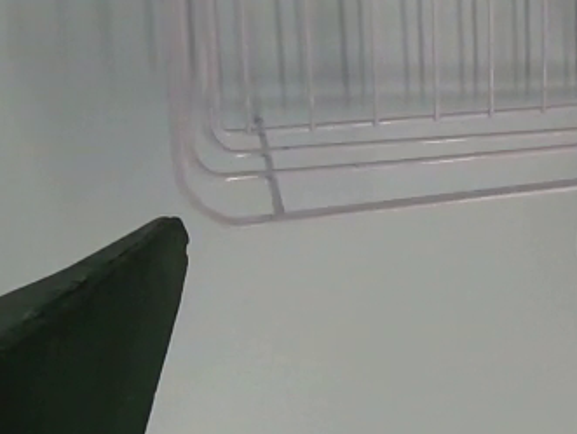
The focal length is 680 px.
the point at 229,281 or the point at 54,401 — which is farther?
the point at 229,281

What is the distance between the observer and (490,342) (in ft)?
1.223

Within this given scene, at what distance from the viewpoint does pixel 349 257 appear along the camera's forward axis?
1.157ft

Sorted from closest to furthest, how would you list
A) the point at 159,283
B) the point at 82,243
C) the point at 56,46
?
1. the point at 159,283
2. the point at 56,46
3. the point at 82,243

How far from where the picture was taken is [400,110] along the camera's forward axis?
0.338 m

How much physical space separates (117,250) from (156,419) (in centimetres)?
25.1

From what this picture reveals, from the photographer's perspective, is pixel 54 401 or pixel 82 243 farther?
pixel 82 243

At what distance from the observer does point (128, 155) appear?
1.077 feet

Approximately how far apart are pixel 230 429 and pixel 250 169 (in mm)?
134

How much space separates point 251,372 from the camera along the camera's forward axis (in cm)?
36.0

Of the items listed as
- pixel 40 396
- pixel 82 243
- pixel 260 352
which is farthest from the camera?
pixel 260 352

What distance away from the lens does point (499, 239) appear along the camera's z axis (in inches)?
14.18

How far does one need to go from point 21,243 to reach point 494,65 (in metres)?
0.243

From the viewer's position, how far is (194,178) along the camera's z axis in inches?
13.22

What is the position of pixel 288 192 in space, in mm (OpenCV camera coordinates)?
(1, -12, 342)

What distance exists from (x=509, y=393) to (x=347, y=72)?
0.664 feet

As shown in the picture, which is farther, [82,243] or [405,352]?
[405,352]

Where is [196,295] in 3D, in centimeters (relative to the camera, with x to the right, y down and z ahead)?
(-4.4, 3.7, 34.7)

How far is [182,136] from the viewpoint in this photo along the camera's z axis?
12.97 inches

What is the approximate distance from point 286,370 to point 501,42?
0.664ft

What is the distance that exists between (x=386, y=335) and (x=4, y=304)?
0.280 meters

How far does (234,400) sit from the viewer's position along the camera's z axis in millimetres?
362

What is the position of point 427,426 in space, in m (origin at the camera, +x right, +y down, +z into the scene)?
(0.077, 0.115, 0.379)
